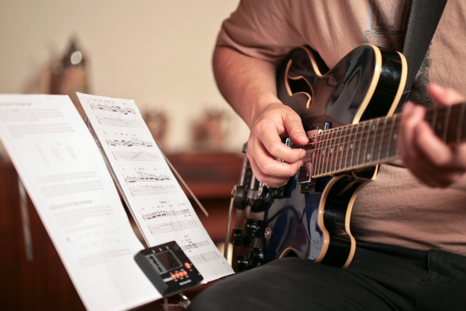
Along the camera's viewing axis, the music sheet page at (151, 184) is 0.850 m out.
Measured from the camera, the digital guitar tuner is 0.761 m away.
Going straight from the digital guitar tuner at (168, 268) to the guitar body at (328, 193) covers 0.231 m.
Of pixel (246, 16) and pixel (60, 132), the one with the larger depth is pixel (246, 16).
The guitar body lies at roughly 0.818 m from the camera.
Pixel (330, 38) appears at a camera distance of 0.950 m.
As far as I can tell, pixel (323, 167) is 0.802 m from the camera.
